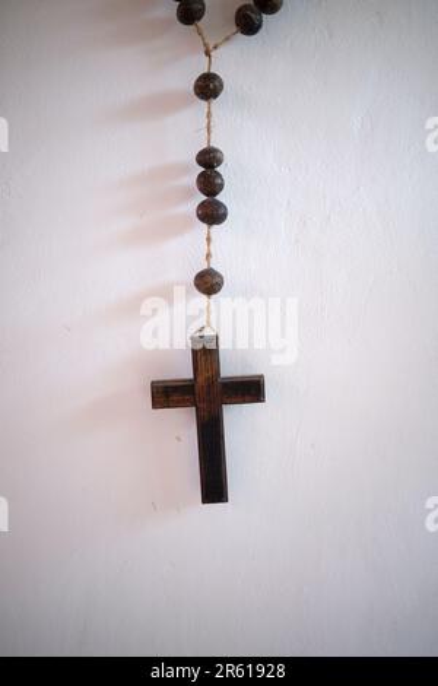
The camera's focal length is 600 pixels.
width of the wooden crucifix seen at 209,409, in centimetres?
7.8 centimetres
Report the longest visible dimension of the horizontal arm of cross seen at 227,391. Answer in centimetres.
8.0 centimetres
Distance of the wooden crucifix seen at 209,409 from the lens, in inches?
17.0 inches
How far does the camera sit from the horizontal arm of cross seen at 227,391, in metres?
0.430 metres
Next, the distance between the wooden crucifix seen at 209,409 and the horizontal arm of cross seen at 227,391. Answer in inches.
0.7 inches
